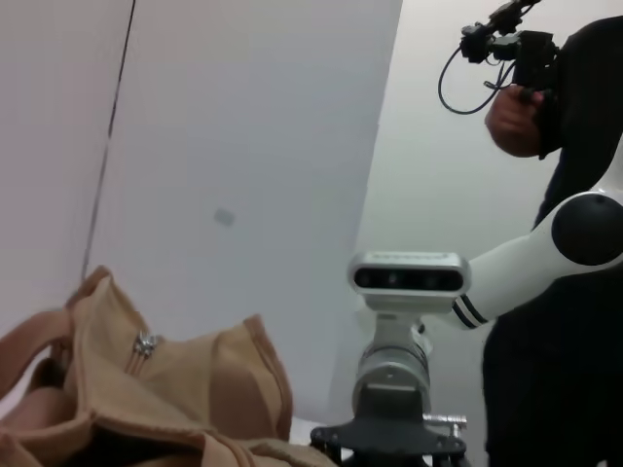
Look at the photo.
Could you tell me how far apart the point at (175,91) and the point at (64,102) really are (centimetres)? 18.6
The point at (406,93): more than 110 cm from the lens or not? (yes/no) yes
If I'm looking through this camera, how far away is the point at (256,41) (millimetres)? 892
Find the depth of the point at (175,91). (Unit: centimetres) 89.8
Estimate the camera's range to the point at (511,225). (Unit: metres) 1.708
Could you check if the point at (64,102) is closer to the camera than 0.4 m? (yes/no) no
